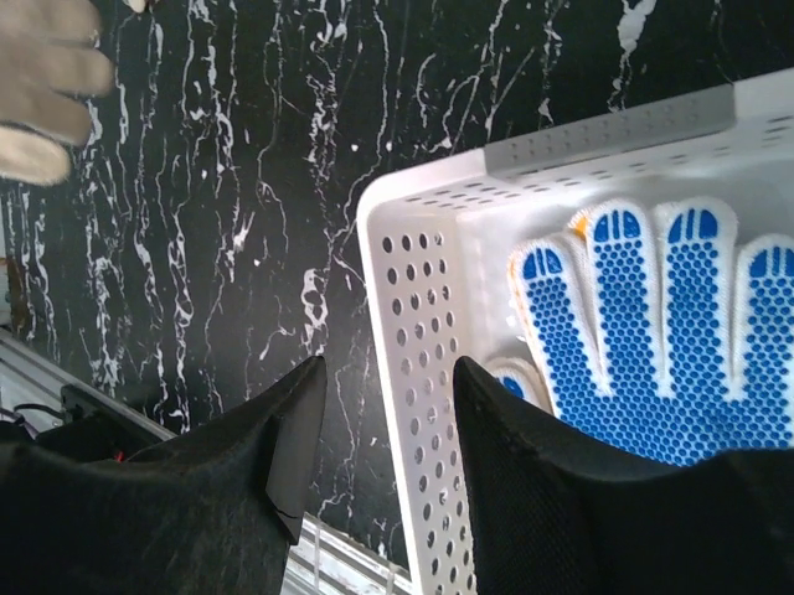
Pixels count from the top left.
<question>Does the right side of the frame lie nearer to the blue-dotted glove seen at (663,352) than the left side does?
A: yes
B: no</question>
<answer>A</answer>
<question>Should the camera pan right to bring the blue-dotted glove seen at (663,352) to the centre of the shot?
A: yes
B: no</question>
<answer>A</answer>
